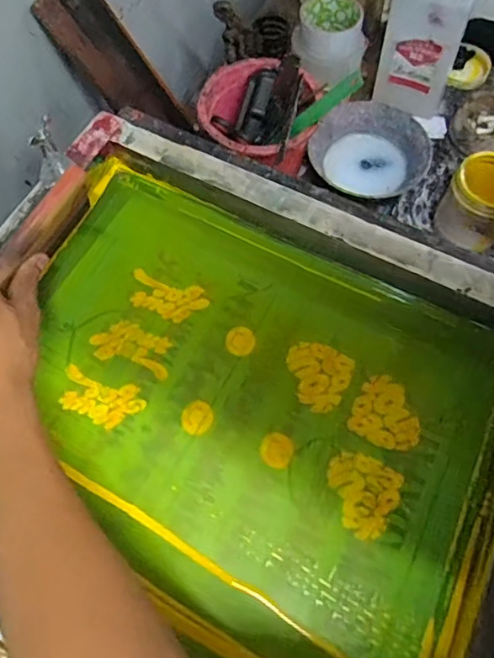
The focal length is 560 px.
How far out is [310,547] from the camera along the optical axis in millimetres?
467

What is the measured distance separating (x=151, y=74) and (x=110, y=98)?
76 mm

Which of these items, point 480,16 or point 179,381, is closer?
point 179,381

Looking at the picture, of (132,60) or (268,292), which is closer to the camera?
(268,292)

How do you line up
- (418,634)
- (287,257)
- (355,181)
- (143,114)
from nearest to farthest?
(418,634) → (287,257) → (143,114) → (355,181)

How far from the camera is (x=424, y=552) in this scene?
0.461 m

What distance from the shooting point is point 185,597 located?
0.453m

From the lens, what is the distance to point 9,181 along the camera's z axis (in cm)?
67.0

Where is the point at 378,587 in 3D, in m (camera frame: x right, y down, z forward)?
(0.096, 0.186, 0.456)

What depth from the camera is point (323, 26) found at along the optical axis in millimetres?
743

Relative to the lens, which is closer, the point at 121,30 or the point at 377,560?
the point at 377,560

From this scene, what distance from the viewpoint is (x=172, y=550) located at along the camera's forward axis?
463 millimetres

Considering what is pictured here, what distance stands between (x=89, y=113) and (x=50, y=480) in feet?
1.634

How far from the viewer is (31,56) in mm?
614

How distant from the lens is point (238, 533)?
0.470 metres

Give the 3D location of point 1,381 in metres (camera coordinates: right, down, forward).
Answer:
(-0.171, 0.034, 0.404)

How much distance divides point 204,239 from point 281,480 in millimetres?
232

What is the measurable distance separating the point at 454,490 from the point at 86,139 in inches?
18.19

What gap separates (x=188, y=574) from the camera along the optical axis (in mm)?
458

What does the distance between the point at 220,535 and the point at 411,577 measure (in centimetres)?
14.5

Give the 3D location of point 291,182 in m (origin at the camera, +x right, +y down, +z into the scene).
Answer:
(0.047, -0.157, 0.584)

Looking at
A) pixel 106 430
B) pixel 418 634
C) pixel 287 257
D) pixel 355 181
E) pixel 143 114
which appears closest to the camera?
pixel 418 634

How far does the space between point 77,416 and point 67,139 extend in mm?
374
